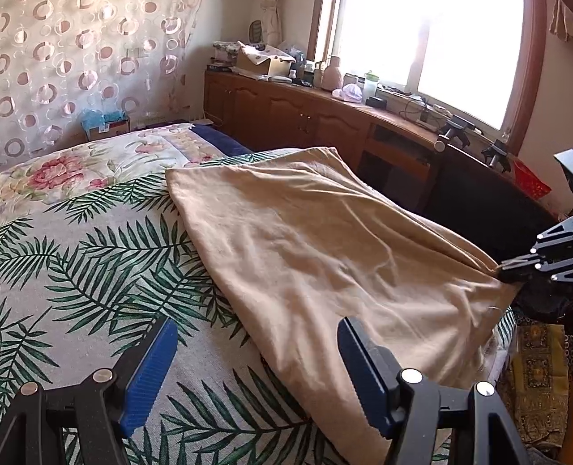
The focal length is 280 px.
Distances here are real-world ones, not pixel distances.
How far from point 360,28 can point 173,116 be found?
1.509 metres

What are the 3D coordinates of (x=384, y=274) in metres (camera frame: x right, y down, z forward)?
(0.086, 0.036, 0.231)

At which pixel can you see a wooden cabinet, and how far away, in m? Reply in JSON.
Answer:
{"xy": [307, 118], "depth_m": 1.421}

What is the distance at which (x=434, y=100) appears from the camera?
4.304 feet

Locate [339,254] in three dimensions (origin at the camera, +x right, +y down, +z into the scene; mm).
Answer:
(49, 20, 248)

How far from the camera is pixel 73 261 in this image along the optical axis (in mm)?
205

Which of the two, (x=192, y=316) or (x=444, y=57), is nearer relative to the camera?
(x=192, y=316)

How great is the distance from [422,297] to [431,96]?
1.592 m

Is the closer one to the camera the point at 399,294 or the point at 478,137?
the point at 399,294

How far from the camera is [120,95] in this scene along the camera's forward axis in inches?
58.41

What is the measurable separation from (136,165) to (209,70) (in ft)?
4.462

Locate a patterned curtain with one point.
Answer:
(40, 63)

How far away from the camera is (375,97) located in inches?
54.82

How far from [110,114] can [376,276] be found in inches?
75.84

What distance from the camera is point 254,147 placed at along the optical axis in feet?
5.842

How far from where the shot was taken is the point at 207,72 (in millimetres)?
1823

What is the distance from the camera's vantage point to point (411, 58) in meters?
1.321

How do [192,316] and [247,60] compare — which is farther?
[247,60]

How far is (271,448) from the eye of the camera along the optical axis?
0.423ft

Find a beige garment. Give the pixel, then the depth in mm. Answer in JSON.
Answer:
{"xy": [322, 261], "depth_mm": 237}
